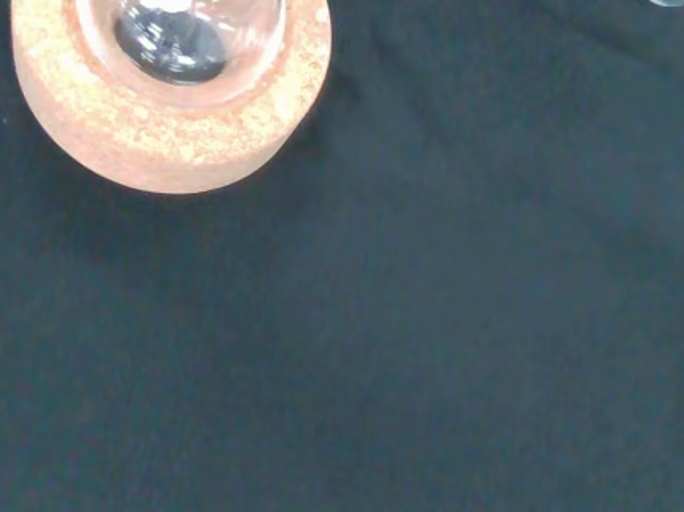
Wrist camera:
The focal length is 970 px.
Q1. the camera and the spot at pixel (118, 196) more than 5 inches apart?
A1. yes

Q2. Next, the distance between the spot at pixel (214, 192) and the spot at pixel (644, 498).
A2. My estimate is 6.3 inches.

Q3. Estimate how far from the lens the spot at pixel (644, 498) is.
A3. 11.6 inches.

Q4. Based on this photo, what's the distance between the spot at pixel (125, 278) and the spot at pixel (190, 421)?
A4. Just about 1.6 inches.

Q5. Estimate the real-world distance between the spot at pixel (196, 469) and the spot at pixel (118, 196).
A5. Roughly 3.0 inches.

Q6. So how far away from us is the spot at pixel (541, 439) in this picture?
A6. 11.3 inches or so.

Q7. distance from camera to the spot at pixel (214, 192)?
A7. Close to 10.7 inches.

